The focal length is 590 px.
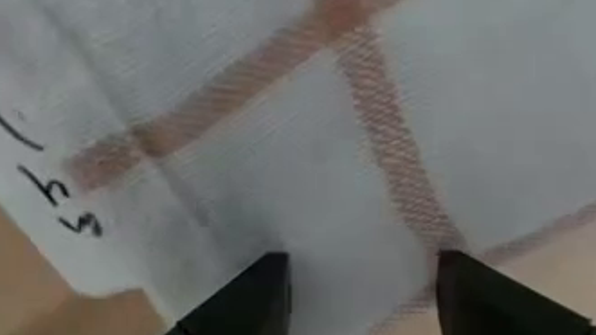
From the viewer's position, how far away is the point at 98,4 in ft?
0.305

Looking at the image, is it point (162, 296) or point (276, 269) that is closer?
point (276, 269)

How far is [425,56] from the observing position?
104mm

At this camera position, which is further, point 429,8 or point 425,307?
point 425,307

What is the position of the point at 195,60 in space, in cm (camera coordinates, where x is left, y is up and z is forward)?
(1.7, 1.8, 10.1)

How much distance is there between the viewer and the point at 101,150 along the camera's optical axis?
10.7 cm

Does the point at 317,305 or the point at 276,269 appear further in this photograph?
the point at 317,305

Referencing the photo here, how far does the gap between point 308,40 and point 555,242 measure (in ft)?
0.252

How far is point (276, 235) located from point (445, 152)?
3.8cm

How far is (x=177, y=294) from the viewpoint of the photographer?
0.404ft

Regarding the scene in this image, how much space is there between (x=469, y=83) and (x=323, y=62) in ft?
0.091

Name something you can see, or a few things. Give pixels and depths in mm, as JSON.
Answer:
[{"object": "small white tag", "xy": [35, 177], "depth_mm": 109}]

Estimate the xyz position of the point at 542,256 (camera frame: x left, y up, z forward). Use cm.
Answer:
(-5.8, -2.1, 13.4)

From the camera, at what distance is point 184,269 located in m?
0.120

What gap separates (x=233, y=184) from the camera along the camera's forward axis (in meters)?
0.113

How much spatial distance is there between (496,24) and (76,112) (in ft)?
0.245

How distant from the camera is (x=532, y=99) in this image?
0.110m

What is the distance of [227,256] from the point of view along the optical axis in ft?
0.393
